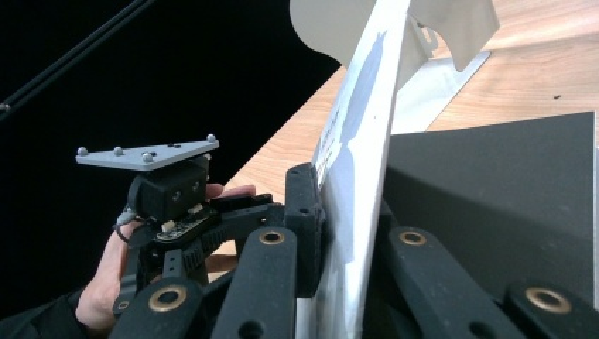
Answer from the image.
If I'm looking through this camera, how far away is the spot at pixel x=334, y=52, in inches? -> 13.0 inches
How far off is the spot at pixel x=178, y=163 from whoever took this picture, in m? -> 0.218 meters
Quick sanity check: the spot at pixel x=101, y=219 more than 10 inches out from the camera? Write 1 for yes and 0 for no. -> 1
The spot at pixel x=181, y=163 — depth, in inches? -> 8.6 inches
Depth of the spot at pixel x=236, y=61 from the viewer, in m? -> 0.805 meters
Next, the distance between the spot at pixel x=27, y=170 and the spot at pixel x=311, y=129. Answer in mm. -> 661 millimeters
